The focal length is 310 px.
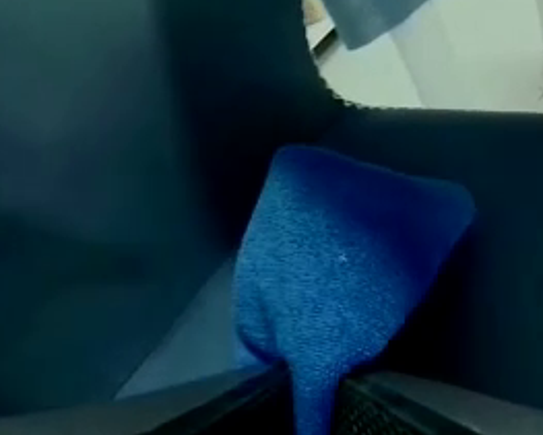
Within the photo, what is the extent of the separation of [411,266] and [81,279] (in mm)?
198

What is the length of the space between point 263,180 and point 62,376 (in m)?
0.208

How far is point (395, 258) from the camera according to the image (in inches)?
4.12

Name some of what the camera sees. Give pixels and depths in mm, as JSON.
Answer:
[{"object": "bright blue terry cloth", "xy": [337, 254], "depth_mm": 106}]

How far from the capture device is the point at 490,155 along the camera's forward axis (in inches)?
5.72

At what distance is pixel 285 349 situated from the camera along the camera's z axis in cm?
10.4

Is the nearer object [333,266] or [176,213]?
[333,266]

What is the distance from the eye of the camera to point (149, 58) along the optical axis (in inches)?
7.06

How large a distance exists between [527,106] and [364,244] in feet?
2.851

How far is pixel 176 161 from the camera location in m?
0.205

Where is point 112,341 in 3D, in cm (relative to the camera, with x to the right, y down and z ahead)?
(-11.6, 8.9, 20.9)

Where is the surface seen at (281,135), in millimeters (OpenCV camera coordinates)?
(7, -64, 236)

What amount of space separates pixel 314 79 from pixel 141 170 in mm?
150

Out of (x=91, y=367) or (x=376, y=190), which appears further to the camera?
(x=91, y=367)

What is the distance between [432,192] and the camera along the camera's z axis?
4.53 inches

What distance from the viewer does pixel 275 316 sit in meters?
0.111

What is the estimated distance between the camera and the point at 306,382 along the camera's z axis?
0.319 feet

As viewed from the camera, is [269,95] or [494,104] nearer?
[269,95]
